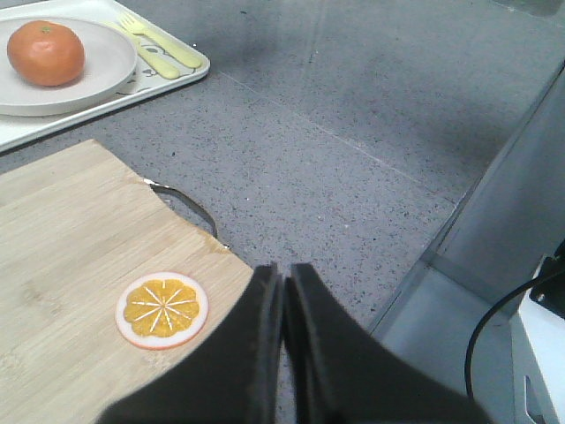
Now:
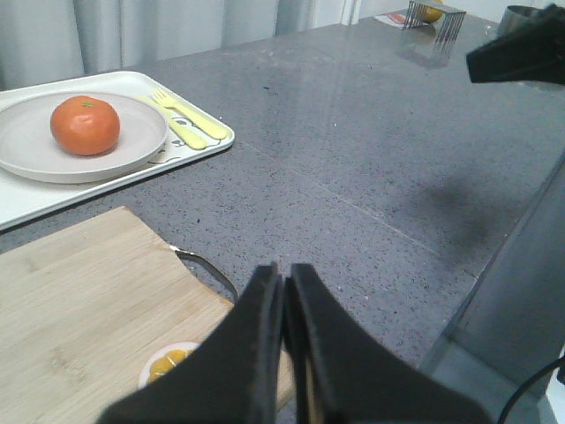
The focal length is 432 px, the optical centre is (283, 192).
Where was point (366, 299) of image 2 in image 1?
[346, 227]
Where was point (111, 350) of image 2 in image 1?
[86, 282]
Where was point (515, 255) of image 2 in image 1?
[496, 186]
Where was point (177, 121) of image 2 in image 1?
[147, 49]
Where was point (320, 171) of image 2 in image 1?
[300, 101]
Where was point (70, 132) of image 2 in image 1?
[29, 60]
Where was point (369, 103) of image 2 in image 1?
[353, 29]
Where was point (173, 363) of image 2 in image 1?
[151, 293]
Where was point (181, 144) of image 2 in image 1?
[152, 73]
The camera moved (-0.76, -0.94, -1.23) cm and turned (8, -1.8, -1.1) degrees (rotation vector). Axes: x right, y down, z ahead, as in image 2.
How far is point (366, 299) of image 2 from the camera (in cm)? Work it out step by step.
In image 1: (346, 227)
Lens distortion: small
Without the rotation = (346, 227) rotated by (-8, 1.8, 1.1) degrees = (360, 291)
Parallax in y = 291 - 299 = -8 px, too small to triangulate
Depth ≈ 39.2 cm
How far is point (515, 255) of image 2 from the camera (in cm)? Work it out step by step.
In image 1: (496, 186)
Lens distortion: small
Without the rotation = (496, 186) rotated by (-8, 1.8, 1.1) degrees = (515, 251)
Parallax in y = 251 - 255 = -4 px, too small to triangulate
Depth ≈ 108.0 cm
